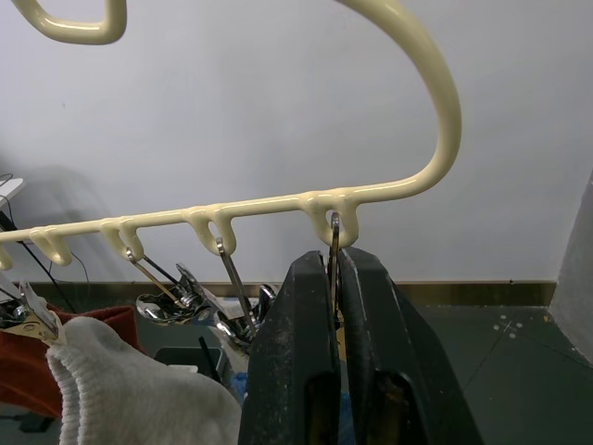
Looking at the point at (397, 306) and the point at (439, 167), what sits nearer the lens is the point at (397, 306).
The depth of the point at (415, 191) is 11.1 centimeters.
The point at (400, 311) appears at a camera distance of 7.1 centimeters.
